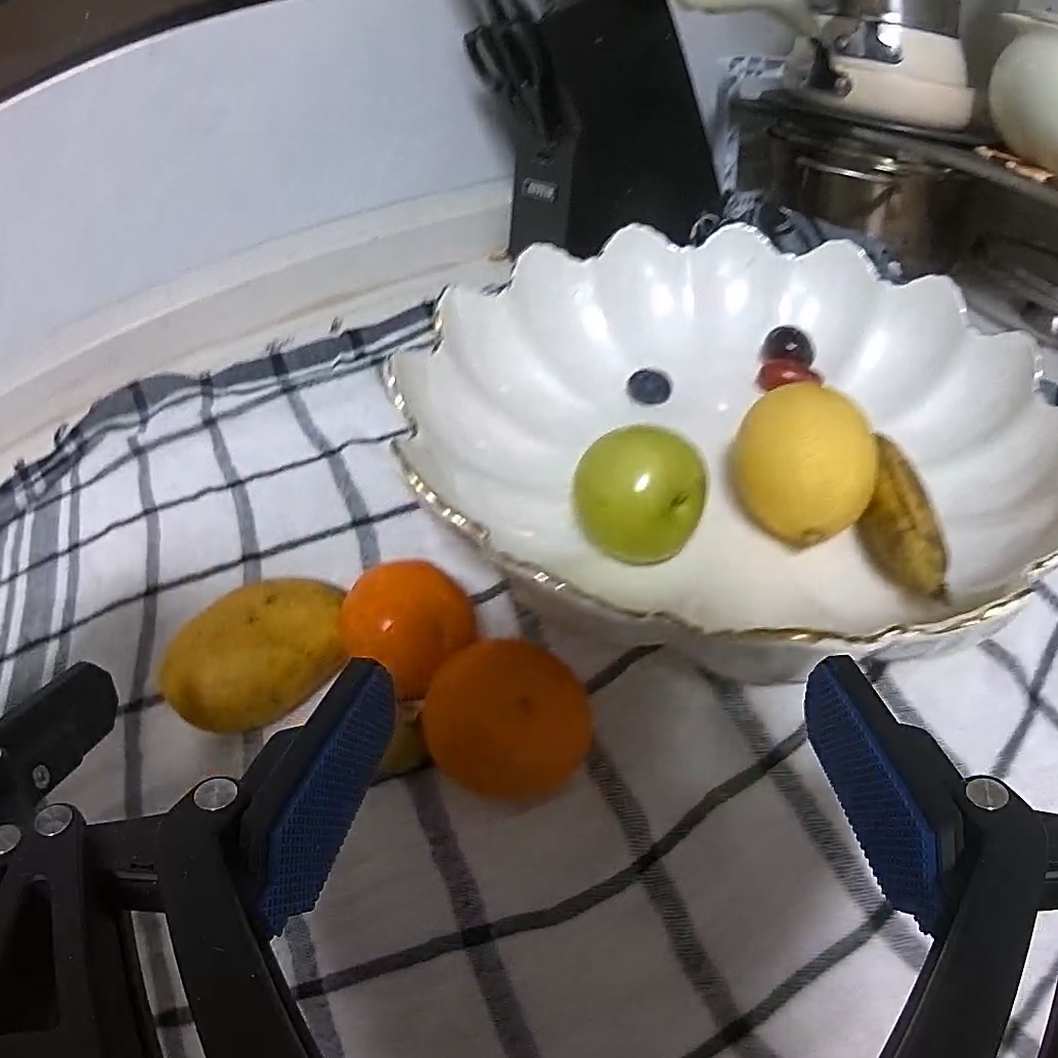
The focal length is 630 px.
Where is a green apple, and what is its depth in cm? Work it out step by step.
Position in the image: (640, 492)
Edge pixels: (640, 425), (640, 565)
Span in the image = 565 - 425 = 140 px
Actual span ~ 4.9 cm
Distance from the camera = focal length * actual span / span in the image = 630 * 4.9 / 140 = 22.1 cm
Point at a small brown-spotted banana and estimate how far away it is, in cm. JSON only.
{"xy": [902, 516], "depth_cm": 20.7}
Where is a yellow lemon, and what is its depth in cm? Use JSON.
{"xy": [805, 465], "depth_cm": 21.1}
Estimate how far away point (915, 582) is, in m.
0.193
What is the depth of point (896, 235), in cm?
44.5
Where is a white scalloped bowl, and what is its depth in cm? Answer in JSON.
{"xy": [989, 362], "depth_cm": 26.3}
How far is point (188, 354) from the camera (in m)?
0.398
